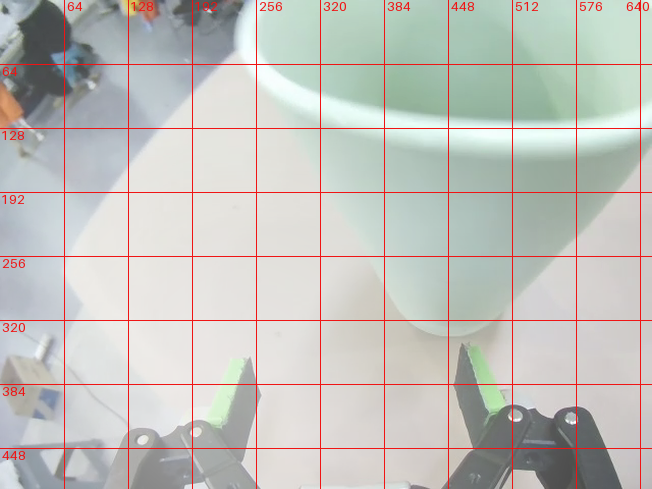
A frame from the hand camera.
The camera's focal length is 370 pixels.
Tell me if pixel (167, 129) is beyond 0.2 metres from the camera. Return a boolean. True
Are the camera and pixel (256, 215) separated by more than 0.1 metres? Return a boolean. True
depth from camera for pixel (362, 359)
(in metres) 0.185
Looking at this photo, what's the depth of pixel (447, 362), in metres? 0.174
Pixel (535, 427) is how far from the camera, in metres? 0.088
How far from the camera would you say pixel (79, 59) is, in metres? 2.336
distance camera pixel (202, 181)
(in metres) 0.264
